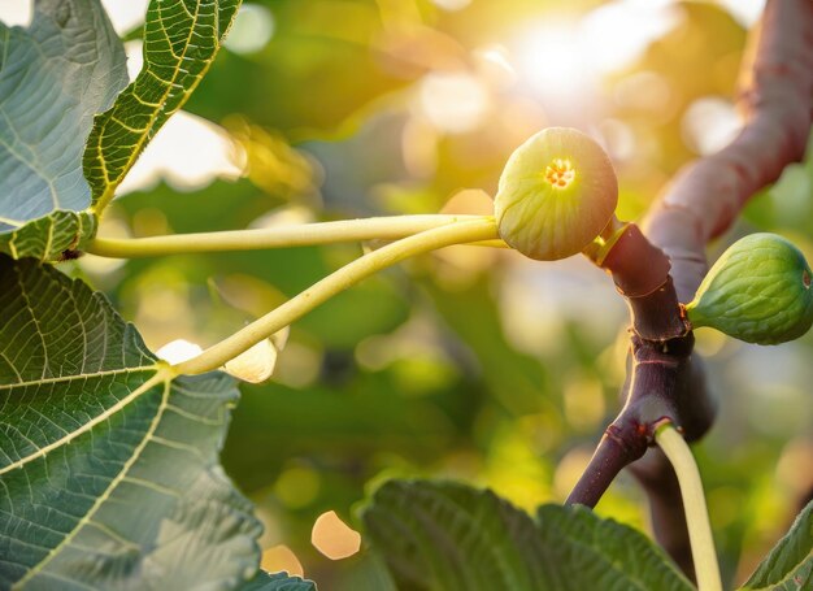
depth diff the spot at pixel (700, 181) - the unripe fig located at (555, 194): 174 mm
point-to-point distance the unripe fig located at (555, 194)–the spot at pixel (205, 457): 110 mm
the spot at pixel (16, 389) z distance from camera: 419 mm
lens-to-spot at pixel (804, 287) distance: 430 mm
